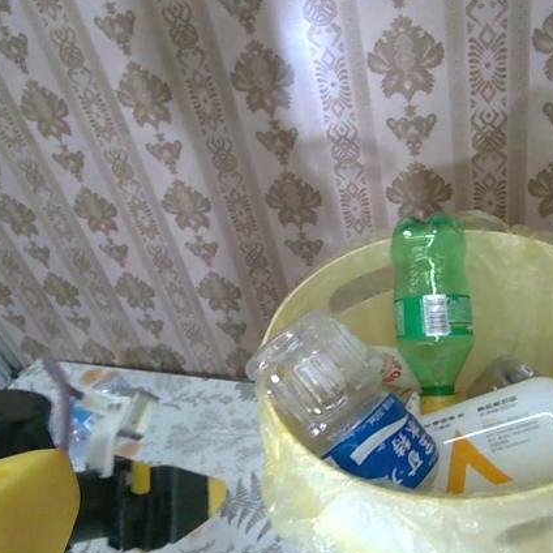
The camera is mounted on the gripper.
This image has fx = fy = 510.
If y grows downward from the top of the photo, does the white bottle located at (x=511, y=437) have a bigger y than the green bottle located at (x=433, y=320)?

yes

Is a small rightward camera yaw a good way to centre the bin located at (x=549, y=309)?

yes

